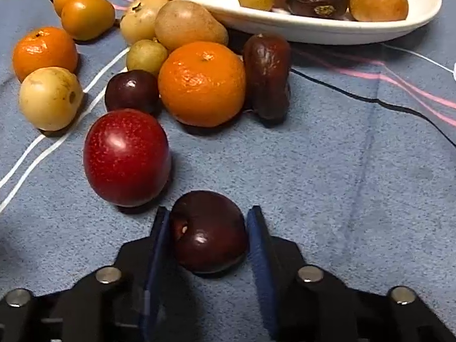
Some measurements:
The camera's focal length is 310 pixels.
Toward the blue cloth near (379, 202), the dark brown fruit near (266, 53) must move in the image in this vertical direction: down.
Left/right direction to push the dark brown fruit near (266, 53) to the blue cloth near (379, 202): right.
